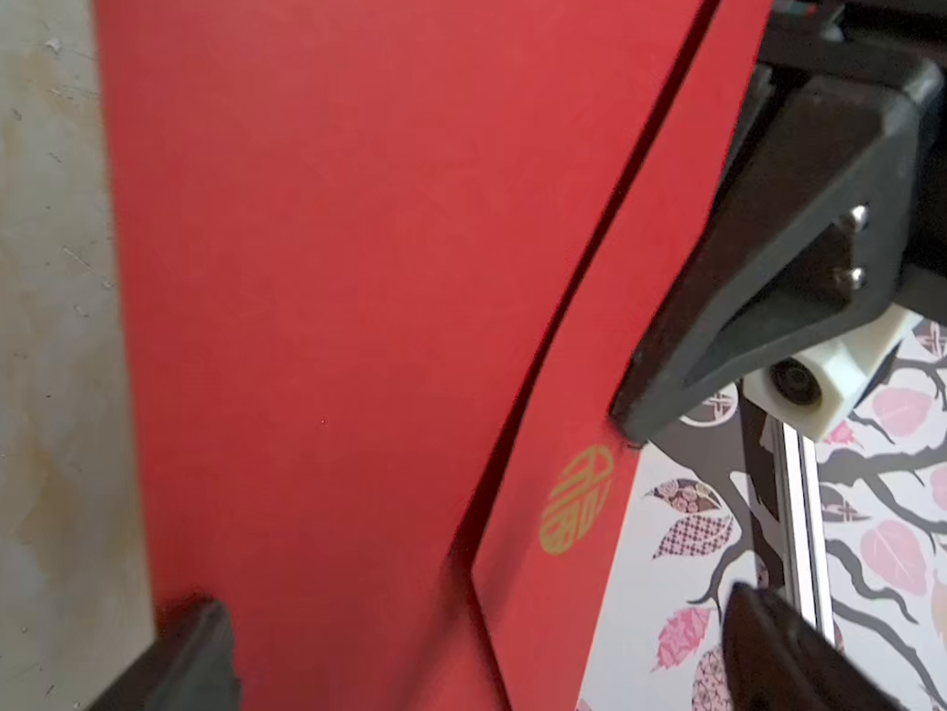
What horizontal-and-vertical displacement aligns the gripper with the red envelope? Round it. left 1 cm, up 8 cm
